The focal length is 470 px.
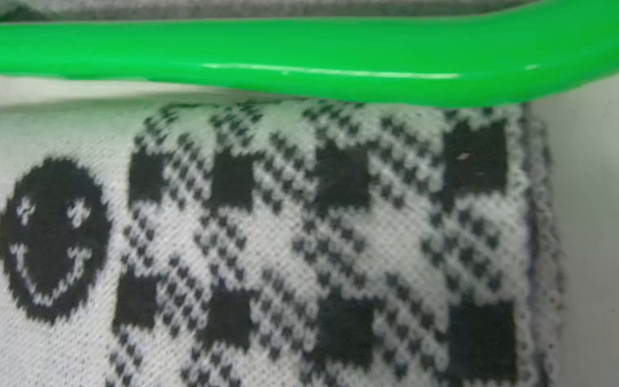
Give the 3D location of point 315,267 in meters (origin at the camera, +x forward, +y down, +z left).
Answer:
(0.152, 0.021, -0.001)

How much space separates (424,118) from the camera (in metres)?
0.15

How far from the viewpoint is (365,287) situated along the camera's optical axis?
0.485ft

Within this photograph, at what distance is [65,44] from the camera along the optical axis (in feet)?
0.44

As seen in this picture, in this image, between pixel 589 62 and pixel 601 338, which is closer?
pixel 589 62

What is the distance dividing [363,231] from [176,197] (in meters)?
0.07

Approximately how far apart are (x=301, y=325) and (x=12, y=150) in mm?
156

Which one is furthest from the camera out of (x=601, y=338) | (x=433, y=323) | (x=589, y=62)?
(x=601, y=338)

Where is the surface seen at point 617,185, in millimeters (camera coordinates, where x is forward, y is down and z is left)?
(171, -4, -99)

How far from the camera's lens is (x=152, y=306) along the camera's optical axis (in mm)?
165

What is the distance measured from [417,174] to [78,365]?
14.1 centimetres

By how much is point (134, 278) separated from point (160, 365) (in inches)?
1.18

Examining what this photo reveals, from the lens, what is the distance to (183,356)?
0.16m

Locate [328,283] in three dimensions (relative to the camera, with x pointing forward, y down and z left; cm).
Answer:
(15.0, 2.6, -0.5)

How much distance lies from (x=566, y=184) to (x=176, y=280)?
0.14 metres

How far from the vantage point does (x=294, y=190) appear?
0.510 ft

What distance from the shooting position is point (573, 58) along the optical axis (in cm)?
9.3

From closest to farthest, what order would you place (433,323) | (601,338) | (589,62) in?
(589,62) < (433,323) < (601,338)

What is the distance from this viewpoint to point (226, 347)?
0.16 meters

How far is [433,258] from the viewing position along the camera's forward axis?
0.14 metres

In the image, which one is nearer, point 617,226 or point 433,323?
point 433,323

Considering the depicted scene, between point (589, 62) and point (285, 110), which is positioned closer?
point (589, 62)

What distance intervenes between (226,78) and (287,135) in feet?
0.14
